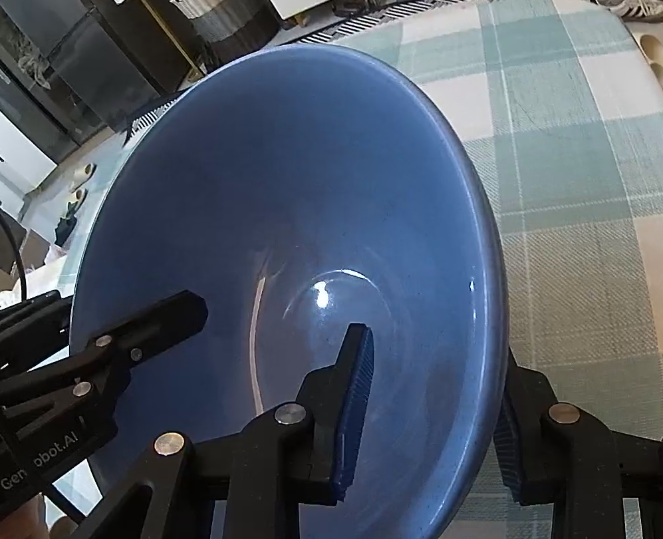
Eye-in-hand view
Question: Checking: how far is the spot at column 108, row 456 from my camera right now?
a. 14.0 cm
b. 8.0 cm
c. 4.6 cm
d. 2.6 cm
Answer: a. 14.0 cm

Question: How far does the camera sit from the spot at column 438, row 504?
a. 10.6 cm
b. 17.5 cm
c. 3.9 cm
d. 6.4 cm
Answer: d. 6.4 cm

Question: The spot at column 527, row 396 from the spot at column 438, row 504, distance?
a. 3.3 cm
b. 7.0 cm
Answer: a. 3.3 cm

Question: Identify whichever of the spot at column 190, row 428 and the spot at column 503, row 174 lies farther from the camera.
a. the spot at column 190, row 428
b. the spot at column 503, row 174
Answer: b. the spot at column 503, row 174

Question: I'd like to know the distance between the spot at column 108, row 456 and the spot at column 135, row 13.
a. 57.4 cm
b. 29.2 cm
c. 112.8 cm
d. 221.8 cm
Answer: d. 221.8 cm

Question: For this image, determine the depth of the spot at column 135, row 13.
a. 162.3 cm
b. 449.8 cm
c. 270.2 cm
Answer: a. 162.3 cm

